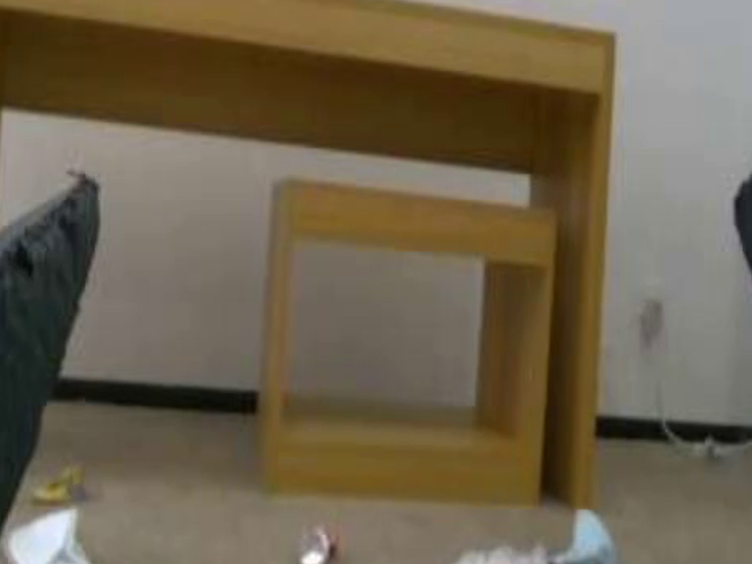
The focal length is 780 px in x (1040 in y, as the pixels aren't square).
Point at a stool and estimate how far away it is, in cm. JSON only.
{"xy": [326, 448], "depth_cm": 154.7}
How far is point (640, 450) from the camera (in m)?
2.183
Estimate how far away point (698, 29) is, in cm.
236.9
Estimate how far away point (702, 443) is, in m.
2.202
